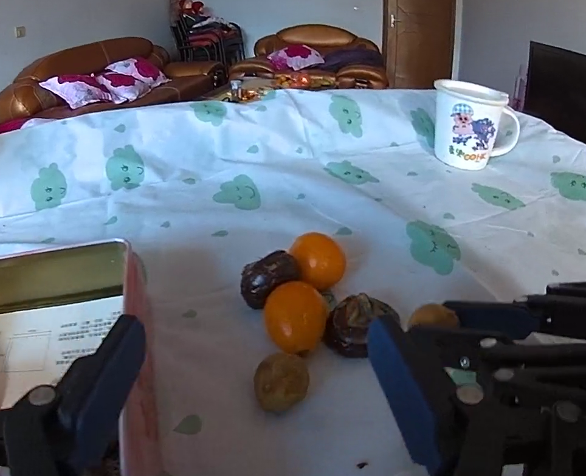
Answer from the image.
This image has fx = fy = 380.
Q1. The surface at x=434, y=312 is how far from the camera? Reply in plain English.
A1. The depth of the surface at x=434, y=312 is 0.179 metres.

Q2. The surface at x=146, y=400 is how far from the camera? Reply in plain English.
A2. The depth of the surface at x=146, y=400 is 0.147 metres.

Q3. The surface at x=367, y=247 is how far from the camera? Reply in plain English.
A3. The depth of the surface at x=367, y=247 is 0.283 metres.

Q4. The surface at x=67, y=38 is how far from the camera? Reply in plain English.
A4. The depth of the surface at x=67, y=38 is 2.403 metres.

